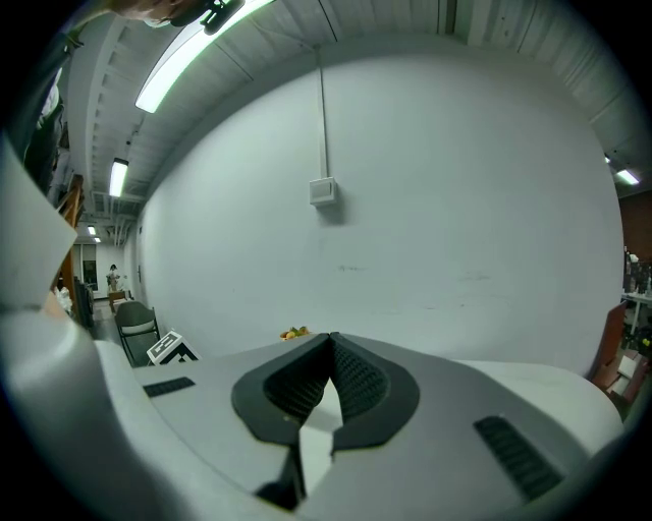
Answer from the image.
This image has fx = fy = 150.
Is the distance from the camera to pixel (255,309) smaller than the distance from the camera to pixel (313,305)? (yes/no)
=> No.
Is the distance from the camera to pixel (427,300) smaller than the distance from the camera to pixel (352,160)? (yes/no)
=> Yes.
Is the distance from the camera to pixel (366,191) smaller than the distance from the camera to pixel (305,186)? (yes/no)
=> Yes.
